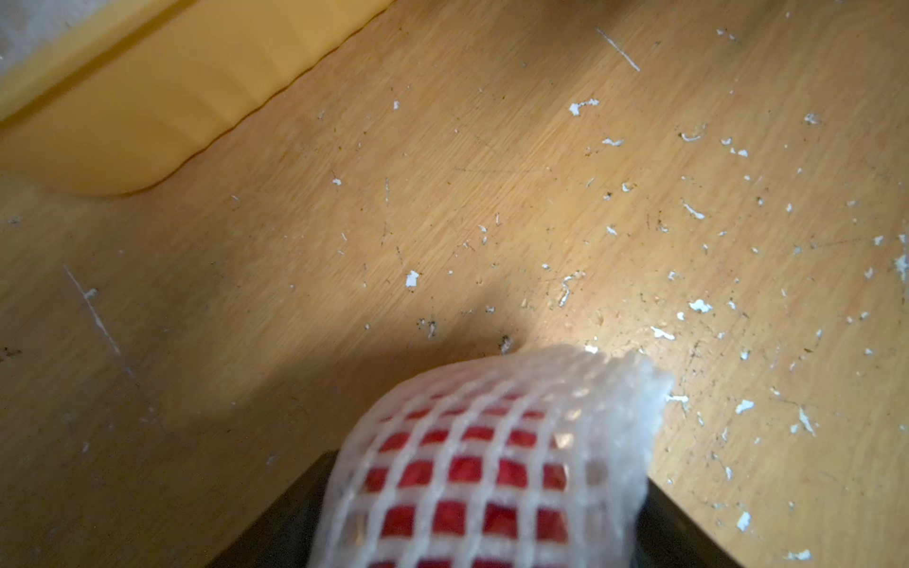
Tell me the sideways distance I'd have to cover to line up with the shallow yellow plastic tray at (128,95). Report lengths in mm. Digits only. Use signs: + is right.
-117
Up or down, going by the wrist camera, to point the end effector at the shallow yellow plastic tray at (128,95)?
up
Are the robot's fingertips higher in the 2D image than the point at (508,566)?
yes
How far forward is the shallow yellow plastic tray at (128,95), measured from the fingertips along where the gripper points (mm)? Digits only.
64
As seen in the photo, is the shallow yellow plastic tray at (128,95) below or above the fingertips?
above
